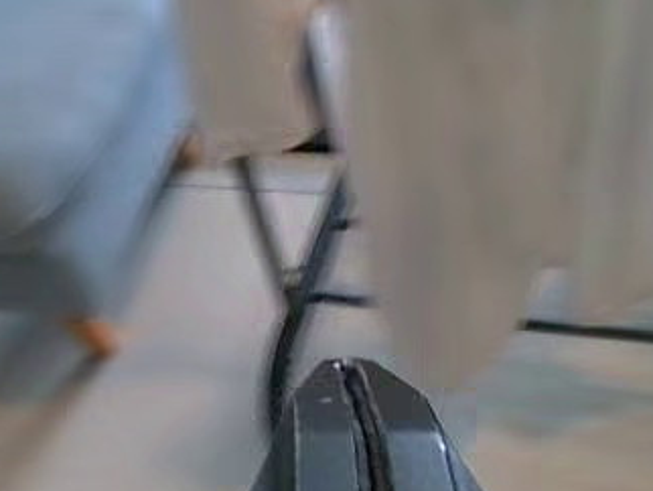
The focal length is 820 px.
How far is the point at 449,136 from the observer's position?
22.14 inches

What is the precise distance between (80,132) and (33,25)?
175 millimetres

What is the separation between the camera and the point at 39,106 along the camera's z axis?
82.4cm

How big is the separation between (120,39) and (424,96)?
18.97 inches

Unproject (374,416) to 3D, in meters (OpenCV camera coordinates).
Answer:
(0.005, 0.018, 0.086)

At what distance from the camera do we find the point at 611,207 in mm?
639

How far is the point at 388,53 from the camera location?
50.8 cm

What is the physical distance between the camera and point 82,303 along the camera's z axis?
0.892 metres

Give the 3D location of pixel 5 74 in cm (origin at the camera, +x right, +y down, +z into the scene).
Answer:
(-34.0, -18.1, 86.1)

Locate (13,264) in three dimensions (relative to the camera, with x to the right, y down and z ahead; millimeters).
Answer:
(-327, 20, 841)

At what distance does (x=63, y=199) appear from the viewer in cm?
81.2

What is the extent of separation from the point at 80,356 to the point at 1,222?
300mm

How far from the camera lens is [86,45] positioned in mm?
884

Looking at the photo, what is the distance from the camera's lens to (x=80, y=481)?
2.984 feet

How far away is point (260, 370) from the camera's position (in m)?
0.977
